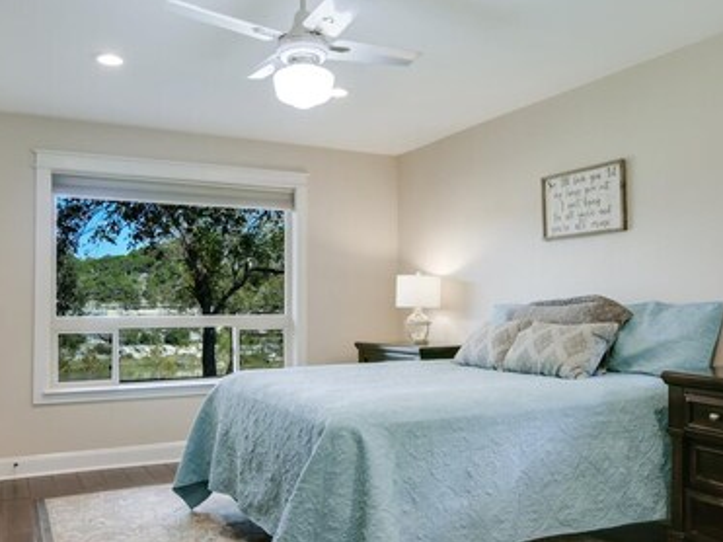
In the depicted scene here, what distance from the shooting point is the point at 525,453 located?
2.55m

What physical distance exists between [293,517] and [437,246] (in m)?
3.19

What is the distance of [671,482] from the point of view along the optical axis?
283 cm

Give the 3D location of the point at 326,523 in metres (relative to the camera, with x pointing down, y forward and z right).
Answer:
(0.83, 2.19, -0.12)

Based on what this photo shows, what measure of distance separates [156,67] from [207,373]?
2.31m

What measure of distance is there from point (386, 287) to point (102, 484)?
267 centimetres

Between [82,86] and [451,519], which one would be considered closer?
[451,519]

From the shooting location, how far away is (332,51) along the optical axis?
251cm

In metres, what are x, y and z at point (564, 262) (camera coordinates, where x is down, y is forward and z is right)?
(-0.05, 4.08, 1.19)

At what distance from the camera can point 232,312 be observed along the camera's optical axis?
16.6 feet

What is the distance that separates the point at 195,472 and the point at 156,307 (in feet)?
5.57

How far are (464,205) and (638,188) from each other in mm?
1413

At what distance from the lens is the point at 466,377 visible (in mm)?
3223

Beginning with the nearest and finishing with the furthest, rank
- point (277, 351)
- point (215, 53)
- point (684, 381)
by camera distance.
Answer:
point (684, 381) → point (215, 53) → point (277, 351)

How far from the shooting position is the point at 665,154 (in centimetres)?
352

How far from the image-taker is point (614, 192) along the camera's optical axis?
376 cm

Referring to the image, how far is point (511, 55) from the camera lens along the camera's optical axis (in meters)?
3.47

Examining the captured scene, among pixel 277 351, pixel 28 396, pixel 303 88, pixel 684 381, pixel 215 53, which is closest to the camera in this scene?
pixel 303 88

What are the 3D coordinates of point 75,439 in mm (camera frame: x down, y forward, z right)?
(1118, 4330, -1902)

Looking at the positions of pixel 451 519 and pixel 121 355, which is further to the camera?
pixel 121 355

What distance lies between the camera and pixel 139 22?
2944mm

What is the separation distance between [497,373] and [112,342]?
2701 mm

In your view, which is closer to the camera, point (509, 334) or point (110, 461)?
point (509, 334)
